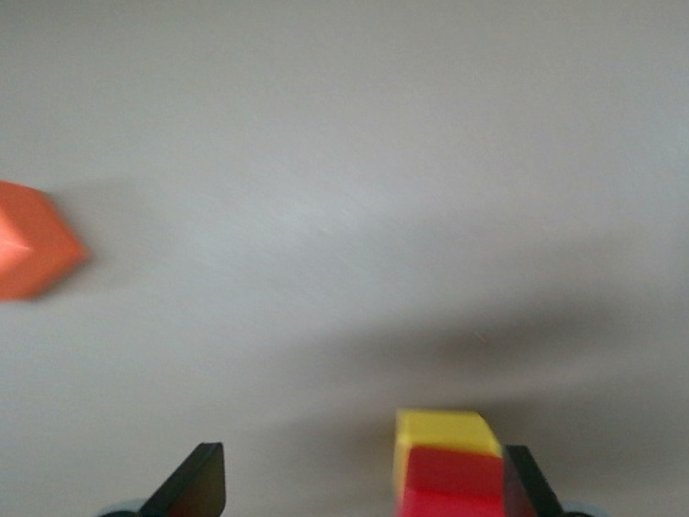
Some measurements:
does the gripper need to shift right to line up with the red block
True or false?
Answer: True
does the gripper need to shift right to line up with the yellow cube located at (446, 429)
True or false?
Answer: True
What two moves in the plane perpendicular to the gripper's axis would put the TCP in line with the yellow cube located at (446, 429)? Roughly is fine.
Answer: Right 4 cm, down 3 cm
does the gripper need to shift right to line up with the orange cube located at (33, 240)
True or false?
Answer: False
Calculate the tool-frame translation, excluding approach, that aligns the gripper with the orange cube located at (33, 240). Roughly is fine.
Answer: Left 18 cm, up 7 cm
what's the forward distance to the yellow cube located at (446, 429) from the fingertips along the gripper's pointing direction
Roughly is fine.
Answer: 9 cm
